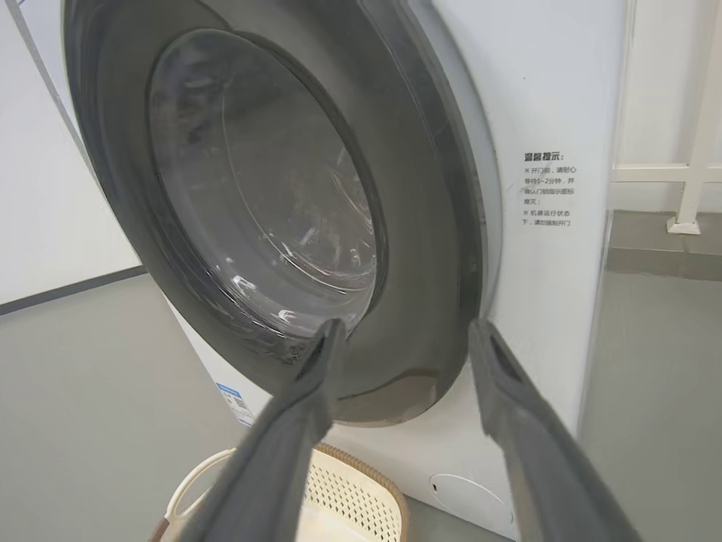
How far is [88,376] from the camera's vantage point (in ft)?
3.167

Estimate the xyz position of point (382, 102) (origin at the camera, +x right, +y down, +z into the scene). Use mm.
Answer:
(11, -84, 183)

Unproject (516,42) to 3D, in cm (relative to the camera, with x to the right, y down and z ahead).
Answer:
(7.6, -11.2, 17.2)

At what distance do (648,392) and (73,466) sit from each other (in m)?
1.037

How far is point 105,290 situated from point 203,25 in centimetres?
142.3

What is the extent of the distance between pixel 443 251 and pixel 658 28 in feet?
2.952

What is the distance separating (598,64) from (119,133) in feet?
1.364

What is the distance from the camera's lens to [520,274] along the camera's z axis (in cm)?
23.5

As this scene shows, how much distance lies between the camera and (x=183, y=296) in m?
0.470

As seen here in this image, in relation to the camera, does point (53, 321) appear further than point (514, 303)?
Yes

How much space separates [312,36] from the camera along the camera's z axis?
0.190 metres

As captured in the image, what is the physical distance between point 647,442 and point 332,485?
18.08 inches

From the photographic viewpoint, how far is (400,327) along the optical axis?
0.893 ft

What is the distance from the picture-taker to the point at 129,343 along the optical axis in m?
1.054

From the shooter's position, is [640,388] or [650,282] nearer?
[640,388]

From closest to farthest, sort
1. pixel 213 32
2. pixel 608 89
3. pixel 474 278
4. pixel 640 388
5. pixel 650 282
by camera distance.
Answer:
pixel 608 89
pixel 474 278
pixel 213 32
pixel 640 388
pixel 650 282

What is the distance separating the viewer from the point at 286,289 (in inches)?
17.31

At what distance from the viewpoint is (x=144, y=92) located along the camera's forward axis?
0.345 meters

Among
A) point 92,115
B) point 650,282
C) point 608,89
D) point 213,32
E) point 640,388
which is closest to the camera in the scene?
point 608,89

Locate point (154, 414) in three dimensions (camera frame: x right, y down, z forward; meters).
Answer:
(-0.423, 0.295, 0.792)

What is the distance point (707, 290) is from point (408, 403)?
0.854 meters

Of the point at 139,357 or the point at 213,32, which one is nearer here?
the point at 213,32

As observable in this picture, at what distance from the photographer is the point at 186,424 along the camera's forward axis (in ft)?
2.453
